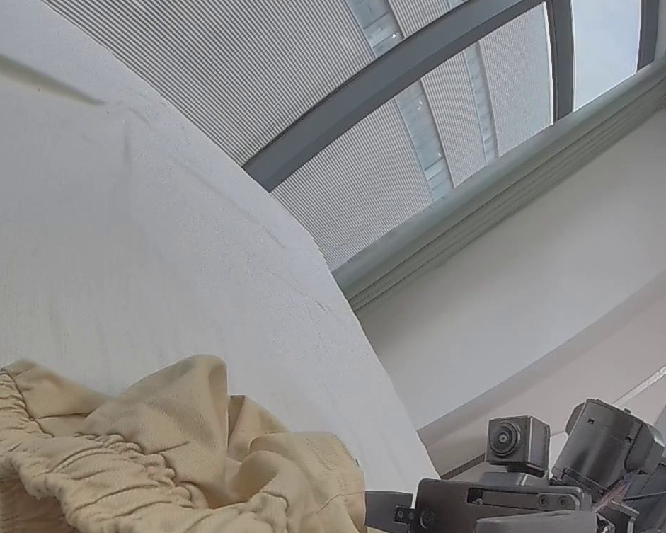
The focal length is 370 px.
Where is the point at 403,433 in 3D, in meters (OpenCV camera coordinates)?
(0.189, 0.404, 0.852)

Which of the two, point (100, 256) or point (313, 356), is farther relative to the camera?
point (313, 356)

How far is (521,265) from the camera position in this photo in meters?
2.030

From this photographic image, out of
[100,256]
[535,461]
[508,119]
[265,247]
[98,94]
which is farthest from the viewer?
[508,119]

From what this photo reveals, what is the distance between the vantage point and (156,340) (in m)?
0.266

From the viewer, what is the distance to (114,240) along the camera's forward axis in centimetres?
30.0

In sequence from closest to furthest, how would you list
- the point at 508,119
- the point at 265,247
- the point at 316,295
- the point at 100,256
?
1. the point at 100,256
2. the point at 265,247
3. the point at 316,295
4. the point at 508,119

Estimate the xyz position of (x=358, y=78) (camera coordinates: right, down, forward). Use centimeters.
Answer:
(11.8, -73.9, 142.9)

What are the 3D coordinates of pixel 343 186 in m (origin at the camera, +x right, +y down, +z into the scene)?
(0.052, -0.362, 1.702)

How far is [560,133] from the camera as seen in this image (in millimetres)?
1837

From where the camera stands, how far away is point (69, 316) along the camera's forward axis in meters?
0.198

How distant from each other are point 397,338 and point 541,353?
789 mm

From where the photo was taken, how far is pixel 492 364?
1.871 metres

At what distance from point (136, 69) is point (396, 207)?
1.349 m

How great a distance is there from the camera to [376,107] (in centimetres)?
141.4

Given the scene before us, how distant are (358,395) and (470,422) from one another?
1.850m

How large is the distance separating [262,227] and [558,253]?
1.806 metres

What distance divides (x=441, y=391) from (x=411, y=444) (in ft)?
3.730

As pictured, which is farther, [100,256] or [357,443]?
[357,443]

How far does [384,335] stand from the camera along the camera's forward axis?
84.37 inches

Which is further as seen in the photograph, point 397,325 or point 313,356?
point 397,325

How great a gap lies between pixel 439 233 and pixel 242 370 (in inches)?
70.73

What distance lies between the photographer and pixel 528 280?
6.498 ft
